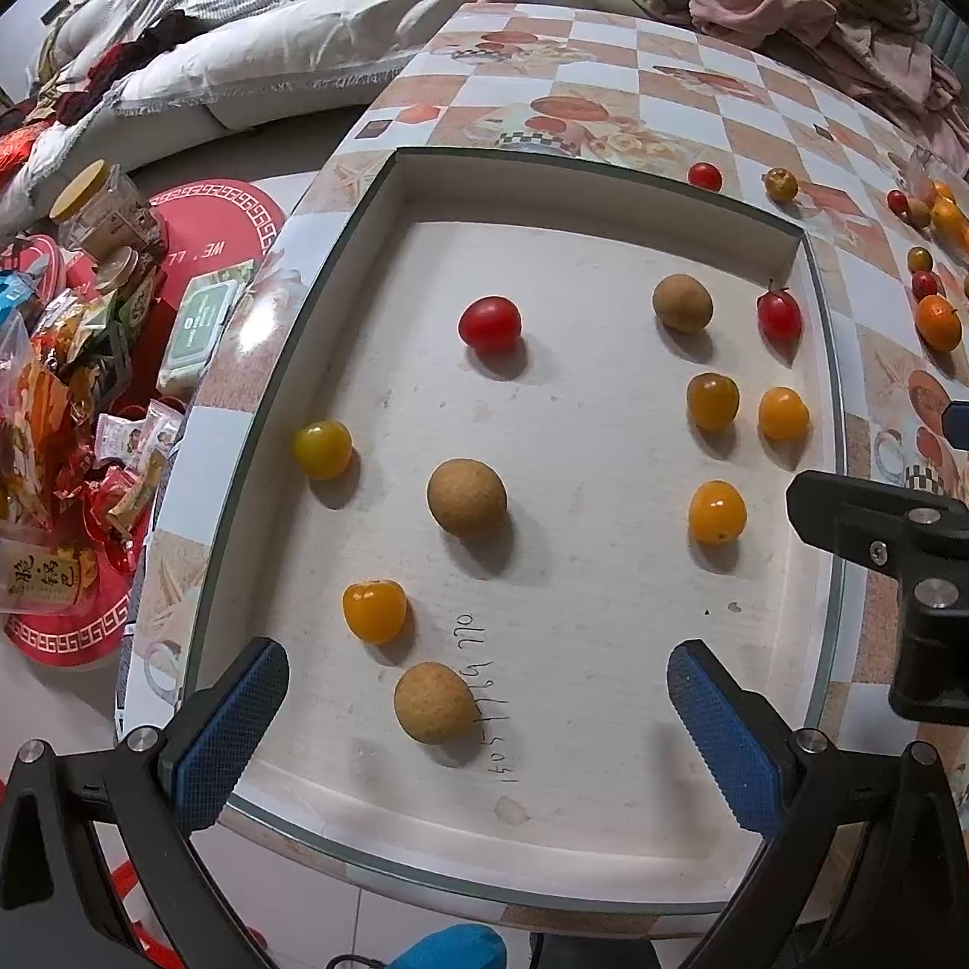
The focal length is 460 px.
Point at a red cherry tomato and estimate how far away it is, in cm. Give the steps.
Location: (490, 324)
Edges: (458, 324), (521, 324)
Size in the image = 521 - 458 = 63 px
True size ≈ 2.4 cm
Depth = focal length · true size / size in the image = 460 · 2.4 / 63 = 17.5 cm
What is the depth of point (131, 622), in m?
0.17
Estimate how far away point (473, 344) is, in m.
0.17
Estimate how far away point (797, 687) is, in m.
0.12
